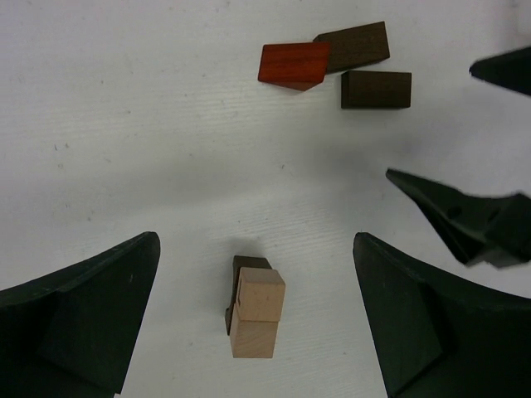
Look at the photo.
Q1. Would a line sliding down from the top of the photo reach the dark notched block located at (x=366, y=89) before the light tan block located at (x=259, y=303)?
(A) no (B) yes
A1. (B)

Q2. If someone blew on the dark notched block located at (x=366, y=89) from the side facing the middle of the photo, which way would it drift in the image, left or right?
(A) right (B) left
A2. (A)

